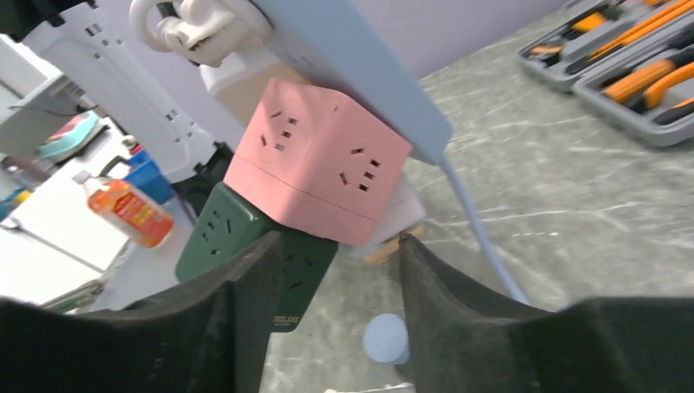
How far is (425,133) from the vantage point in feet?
0.61

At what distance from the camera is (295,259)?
0.535 feet

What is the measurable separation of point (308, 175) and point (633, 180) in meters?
0.28

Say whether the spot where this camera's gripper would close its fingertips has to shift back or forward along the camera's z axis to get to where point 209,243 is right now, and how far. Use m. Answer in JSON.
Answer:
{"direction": "forward", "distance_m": 0.019}

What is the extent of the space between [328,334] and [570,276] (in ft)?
0.71

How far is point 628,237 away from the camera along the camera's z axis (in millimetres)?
256

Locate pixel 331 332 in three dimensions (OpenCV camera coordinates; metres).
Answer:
(-0.021, 0.133, 0.343)

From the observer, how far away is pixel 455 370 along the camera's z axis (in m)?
0.07

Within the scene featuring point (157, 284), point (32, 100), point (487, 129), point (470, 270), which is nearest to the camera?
point (470, 270)

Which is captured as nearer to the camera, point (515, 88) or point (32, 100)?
point (515, 88)

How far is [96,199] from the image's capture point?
2.223 feet

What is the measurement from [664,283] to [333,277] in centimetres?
28.2

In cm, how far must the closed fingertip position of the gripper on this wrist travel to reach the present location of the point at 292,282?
3.6

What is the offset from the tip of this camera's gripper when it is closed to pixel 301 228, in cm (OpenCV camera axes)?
(-1.6, -0.5, 0.1)

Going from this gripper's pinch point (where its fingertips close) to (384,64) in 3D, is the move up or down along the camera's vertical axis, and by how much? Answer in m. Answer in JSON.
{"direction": "up", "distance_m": 0.075}

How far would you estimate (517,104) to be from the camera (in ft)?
1.42

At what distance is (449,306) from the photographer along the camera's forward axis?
0.07 m

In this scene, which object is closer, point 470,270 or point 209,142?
point 470,270

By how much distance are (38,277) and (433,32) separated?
2.69 m

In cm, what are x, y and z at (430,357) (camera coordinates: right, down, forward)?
(1.9, 4.0, 8.6)

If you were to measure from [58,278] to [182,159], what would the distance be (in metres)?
2.49

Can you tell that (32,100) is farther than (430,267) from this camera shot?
Yes

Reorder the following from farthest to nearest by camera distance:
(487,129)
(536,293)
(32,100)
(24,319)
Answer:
1. (32,100)
2. (487,129)
3. (536,293)
4. (24,319)

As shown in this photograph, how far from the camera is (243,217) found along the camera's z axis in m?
0.16

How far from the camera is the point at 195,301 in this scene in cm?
7.5

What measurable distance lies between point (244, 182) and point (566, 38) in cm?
46.6

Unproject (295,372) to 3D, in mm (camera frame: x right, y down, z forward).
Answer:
(-54, 167, 334)
